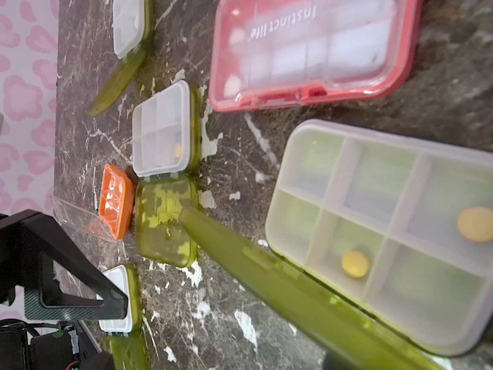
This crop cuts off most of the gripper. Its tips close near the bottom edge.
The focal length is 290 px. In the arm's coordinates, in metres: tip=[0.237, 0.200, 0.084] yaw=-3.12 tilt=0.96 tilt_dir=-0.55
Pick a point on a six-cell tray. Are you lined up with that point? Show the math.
Six-cell tray: at (406, 230)
Spot straight below the gripper: (336, 311)
Error right in the image ≈ 0.035 m
Error up in the image ≈ 0.041 m
Image right, in the arm's axes = (cos(yaw), sin(yaw)) = (cos(-3.12), sin(-3.12)) = (-1.000, -0.022)
Image up, in the arm's axes = (-sin(yaw), cos(yaw)) = (0.022, -1.000)
Move = error right · image right + error up · image up = 0.035 · (-1.000, -0.022) + 0.041 · (0.022, -1.000) = (-0.034, -0.042) m
Target = tip + move = (0.237, 0.200) + (-0.034, -0.042) = (0.203, 0.158) m
Distance to move = √((-0.034)² + (-0.042)²) = 0.054 m
Lined up (within 0.02 m)? 0.054 ≥ 0.02, so no
